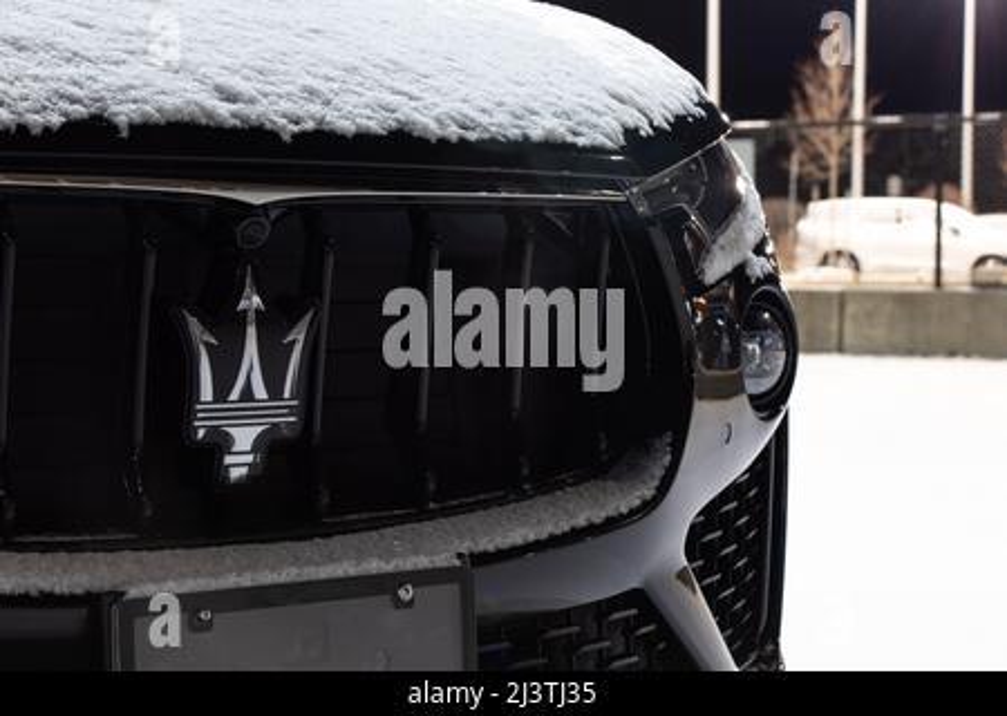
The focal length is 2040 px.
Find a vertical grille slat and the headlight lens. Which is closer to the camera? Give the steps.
Vertical grille slat: pixel (139, 368), depth: about 175.1 cm
Headlight lens: pixel (708, 211), depth: about 209.5 cm
Depths: 175.1 < 209.5
Closer: vertical grille slat
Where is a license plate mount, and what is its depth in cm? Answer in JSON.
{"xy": [303, 625], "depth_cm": 175.9}
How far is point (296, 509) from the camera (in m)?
1.826
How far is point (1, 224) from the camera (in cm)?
171.8
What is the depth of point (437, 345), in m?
1.902
